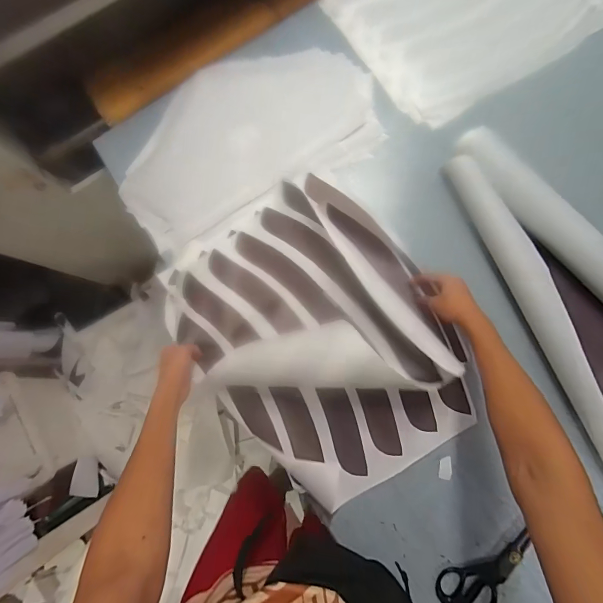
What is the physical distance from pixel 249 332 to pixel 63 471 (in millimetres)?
948

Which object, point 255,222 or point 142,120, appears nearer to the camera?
point 255,222

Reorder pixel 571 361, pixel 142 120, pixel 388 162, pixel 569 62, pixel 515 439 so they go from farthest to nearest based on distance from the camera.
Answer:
pixel 569 62, pixel 142 120, pixel 388 162, pixel 571 361, pixel 515 439

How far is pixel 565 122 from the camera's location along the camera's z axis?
970mm

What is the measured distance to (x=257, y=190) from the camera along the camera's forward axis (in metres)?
0.702

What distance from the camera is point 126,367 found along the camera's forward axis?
4.437 ft

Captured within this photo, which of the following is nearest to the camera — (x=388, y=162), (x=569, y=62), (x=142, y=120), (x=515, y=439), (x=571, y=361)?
(x=515, y=439)

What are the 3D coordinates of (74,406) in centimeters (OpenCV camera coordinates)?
(-77.8, 34.7, 122.5)

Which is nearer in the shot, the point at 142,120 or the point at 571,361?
the point at 571,361

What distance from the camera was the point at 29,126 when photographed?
0.770 meters

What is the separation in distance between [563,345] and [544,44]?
2.161 feet

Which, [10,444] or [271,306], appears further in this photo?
[10,444]

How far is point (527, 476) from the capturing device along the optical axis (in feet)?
1.172

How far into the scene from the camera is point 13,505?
93.0cm

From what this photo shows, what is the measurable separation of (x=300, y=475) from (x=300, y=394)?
131 millimetres

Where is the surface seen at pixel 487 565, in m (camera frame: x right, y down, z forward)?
(0.296, 0.411, 0.607)

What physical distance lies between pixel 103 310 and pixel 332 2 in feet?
4.221

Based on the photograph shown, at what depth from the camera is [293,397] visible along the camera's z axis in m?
0.645

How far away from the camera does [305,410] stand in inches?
25.36

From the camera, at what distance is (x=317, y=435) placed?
2.102 feet

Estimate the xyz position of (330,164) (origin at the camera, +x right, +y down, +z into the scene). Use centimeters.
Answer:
(6.3, -30.1, 70.6)

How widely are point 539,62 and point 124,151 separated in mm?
992

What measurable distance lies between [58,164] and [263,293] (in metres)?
0.611
